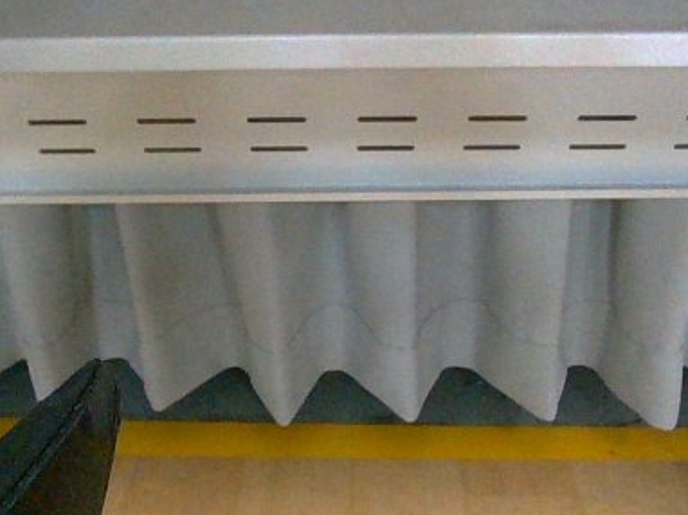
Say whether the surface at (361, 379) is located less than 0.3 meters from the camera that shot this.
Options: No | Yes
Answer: No
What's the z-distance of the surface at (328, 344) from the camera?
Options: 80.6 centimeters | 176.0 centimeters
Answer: 80.6 centimeters
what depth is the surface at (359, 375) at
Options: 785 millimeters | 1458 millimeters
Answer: 785 millimeters
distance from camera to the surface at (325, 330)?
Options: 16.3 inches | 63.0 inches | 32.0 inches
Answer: 32.0 inches
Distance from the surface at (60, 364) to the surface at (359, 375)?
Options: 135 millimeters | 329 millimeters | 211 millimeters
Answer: 329 millimeters
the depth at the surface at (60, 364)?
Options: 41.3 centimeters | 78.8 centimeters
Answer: 78.8 centimeters
